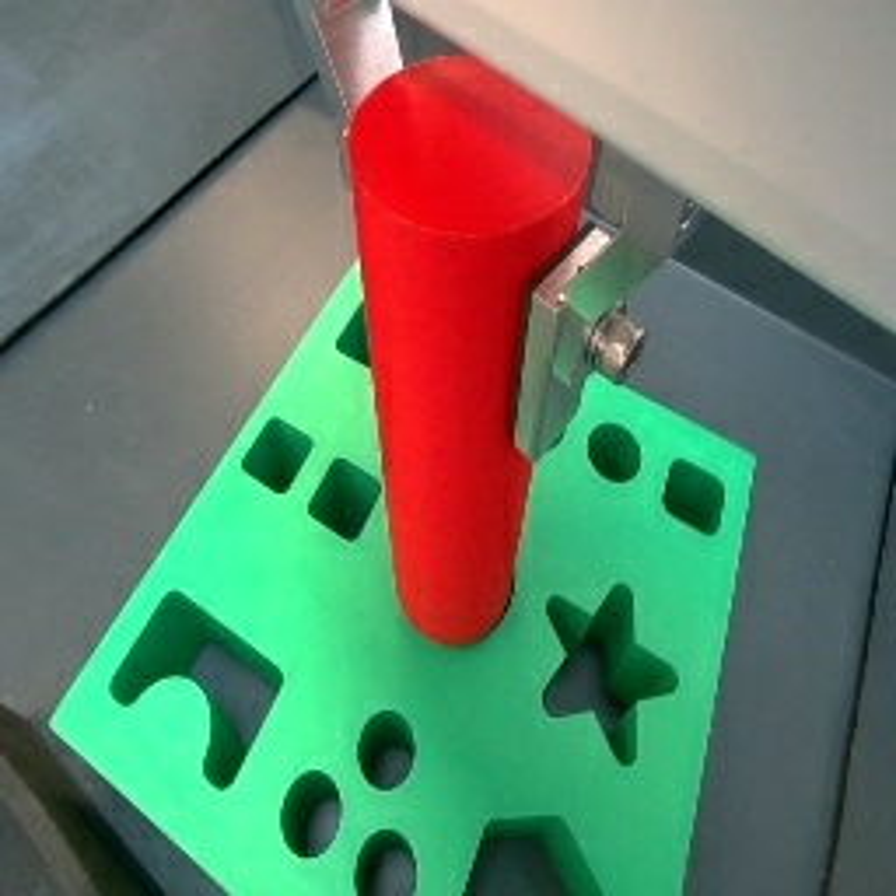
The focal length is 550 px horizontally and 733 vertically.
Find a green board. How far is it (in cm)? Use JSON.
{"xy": [631, 537], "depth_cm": 24.7}
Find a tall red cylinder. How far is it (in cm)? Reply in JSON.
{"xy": [467, 183], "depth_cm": 10.9}
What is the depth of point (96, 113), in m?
0.387
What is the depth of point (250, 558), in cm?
24.0
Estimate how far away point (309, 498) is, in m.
0.253
